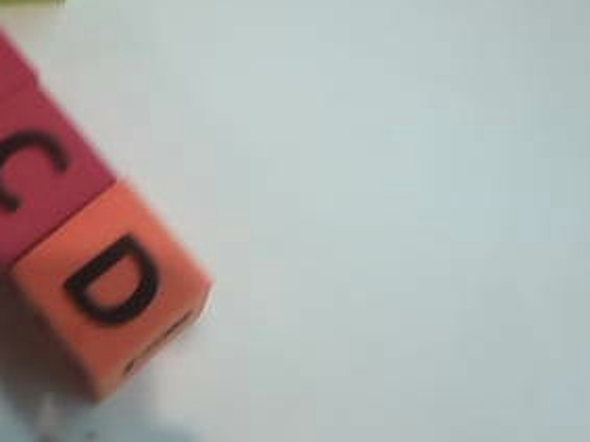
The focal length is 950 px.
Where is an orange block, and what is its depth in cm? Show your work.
Pixel: (111, 280)
Edges: (62, 227), (159, 345)
Apparent size = √((159 − 62)² + (345 − 227)²) = 153 px
Real size ≈ 5.2 cm
Distance from the camera = focal length × real size ÷ apparent size = 950 × 5.2 ÷ 153 = 32.3 cm
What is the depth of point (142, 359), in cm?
35.1
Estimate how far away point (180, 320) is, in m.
0.33
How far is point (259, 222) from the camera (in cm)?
39.0
